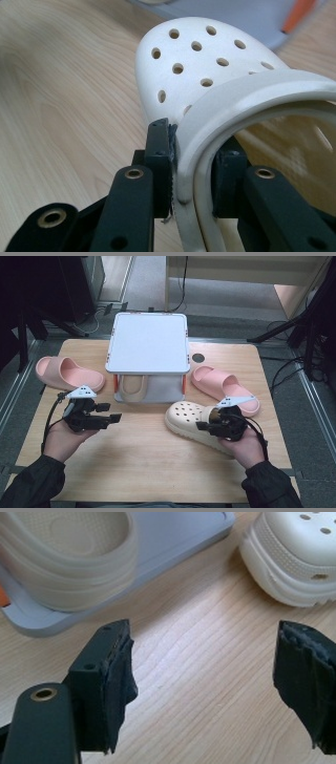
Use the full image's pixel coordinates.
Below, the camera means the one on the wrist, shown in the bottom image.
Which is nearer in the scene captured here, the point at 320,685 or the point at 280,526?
the point at 320,685

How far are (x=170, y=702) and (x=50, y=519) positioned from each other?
0.523ft

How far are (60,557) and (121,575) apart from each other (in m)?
0.041

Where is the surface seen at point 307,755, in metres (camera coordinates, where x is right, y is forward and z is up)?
(0.102, 0.206, -0.086)

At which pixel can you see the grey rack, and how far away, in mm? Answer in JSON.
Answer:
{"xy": [186, 519], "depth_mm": 290}

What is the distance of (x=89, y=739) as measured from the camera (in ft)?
0.258

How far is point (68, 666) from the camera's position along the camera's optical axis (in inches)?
7.98

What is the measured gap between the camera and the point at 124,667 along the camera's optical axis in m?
0.095

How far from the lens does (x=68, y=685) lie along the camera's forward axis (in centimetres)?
7.6

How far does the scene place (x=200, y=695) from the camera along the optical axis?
8.36 inches

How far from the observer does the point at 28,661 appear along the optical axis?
200 millimetres

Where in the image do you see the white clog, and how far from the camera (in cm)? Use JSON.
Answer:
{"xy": [332, 552], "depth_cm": 22.5}

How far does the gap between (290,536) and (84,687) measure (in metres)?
0.214

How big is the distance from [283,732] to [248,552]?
0.508ft

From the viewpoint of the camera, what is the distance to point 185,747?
0.192 meters

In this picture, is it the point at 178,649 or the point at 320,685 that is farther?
the point at 178,649

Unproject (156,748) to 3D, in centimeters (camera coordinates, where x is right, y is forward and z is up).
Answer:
(-0.8, 18.8, -7.2)

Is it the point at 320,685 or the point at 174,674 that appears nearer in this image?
the point at 320,685

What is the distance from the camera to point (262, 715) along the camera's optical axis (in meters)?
0.214
